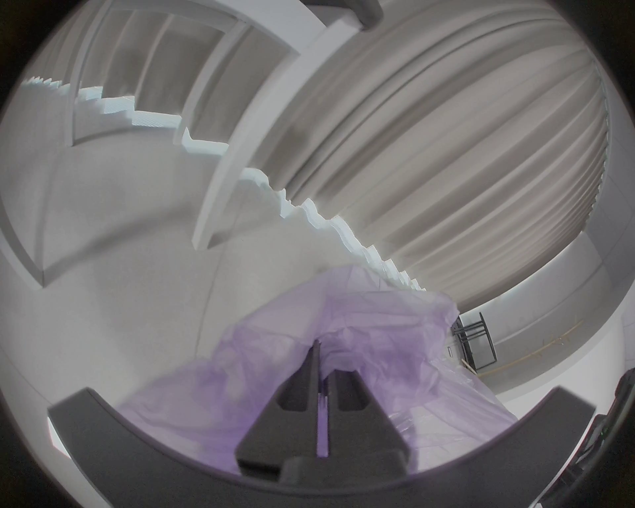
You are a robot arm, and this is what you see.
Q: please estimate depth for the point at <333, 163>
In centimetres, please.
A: approx. 50.3 centimeters
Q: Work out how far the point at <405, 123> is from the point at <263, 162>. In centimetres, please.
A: approx. 47.8 centimeters
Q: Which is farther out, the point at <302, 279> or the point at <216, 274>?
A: the point at <302, 279>
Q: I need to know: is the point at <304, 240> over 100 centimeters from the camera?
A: no
